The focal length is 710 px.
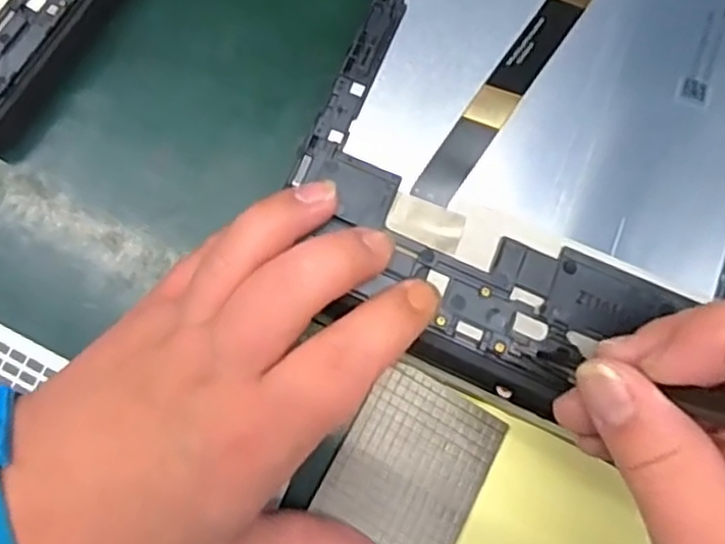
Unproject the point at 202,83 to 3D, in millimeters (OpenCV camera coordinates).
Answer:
(-73, -86, 308)

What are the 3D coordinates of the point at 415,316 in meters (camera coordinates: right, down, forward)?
(0.015, 0.013, 0.236)

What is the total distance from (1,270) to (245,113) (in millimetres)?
126

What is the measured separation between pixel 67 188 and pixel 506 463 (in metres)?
0.209

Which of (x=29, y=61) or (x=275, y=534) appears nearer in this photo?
(x=275, y=534)

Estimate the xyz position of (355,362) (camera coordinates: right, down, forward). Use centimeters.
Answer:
(-0.4, 2.6, 22.3)

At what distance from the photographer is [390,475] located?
0.955 ft

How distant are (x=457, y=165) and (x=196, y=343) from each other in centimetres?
11.0

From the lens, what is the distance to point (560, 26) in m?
0.269

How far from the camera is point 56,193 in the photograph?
290 millimetres

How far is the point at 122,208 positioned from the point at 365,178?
0.365 ft

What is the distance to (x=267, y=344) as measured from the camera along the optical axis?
0.735 feet

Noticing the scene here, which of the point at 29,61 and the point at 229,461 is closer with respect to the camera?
the point at 229,461

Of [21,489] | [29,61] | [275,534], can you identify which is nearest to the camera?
[21,489]

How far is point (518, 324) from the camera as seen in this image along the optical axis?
25.2 centimetres

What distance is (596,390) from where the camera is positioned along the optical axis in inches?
8.21

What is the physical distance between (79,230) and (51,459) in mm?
108

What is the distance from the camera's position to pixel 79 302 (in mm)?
284

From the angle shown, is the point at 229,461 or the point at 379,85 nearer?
the point at 229,461

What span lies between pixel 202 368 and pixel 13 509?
68 millimetres

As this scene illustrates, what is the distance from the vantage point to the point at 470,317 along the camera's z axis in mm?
250

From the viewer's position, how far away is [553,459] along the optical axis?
0.298 metres

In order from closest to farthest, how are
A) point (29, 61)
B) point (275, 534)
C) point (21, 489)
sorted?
point (21, 489) < point (275, 534) < point (29, 61)
